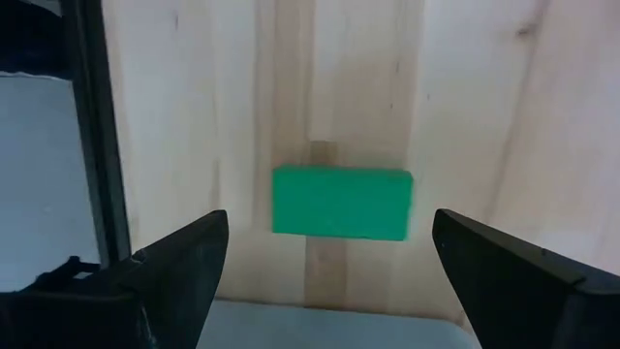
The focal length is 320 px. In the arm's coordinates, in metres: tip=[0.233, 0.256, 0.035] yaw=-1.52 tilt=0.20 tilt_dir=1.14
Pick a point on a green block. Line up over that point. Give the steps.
Green block: at (341, 203)
Spot straight below the gripper: (344, 197)
Offset right in the picture ≈ -0.001 m
Offset up in the picture ≈ -0.002 m
Picture right, in the arm's axes = (cos(yaw), sin(yaw)) = (cos(-1.52), sin(-1.52)) = (0.051, -0.999)
Picture up, in the arm's axes = (-sin(yaw), cos(yaw)) = (0.999, 0.051)
Move = offset right * picture right + offset up * picture up = -0.001 * (0.051, -0.999) + (-0.002) * (0.999, 0.051) = (-0.002, 0.001) m
Goal = tip + move = (0.233, 0.256) + (-0.002, 0.001) = (0.231, 0.257) m
Distance to move = sqrt((-0.002)^2 + 0.001^2) = 0.002 m
Lined up before moving (within 0.02 m)? 0.002 < 0.02, so yes
